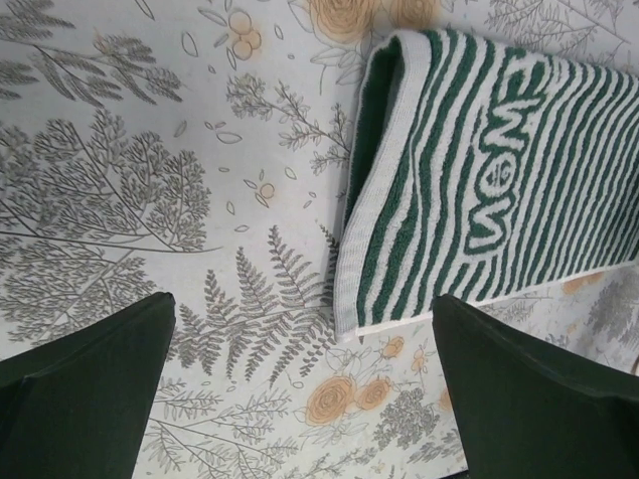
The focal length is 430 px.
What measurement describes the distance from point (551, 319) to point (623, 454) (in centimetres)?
42.1

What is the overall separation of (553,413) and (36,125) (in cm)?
17.0

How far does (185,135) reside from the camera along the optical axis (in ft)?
0.573

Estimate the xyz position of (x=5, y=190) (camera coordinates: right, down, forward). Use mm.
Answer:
(-110, -17, 148)

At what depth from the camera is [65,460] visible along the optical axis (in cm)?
8.2

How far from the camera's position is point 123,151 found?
16.4cm

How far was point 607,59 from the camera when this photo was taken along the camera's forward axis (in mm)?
319

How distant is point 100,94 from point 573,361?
16.5 centimetres

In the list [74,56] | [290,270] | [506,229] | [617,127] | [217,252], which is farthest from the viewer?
[617,127]

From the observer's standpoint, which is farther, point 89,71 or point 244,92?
point 244,92

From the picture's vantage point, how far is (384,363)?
1.009 ft

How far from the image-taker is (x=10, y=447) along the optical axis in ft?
0.219

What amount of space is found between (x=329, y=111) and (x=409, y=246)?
0.094 metres

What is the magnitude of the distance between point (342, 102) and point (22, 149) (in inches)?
5.30

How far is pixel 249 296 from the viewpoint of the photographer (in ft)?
0.727

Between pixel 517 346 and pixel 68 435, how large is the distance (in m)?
0.095

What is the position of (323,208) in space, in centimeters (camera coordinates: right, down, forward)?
(0.2, -1.6, 22.6)

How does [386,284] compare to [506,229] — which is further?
[506,229]

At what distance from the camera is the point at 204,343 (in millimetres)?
217

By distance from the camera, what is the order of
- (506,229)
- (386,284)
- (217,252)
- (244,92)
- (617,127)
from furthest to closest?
(617,127) > (506,229) > (386,284) > (217,252) > (244,92)

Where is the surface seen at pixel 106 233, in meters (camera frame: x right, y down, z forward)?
(-0.086, -0.002, 0.172)

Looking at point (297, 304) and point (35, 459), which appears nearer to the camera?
point (35, 459)

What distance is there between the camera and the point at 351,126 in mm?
217
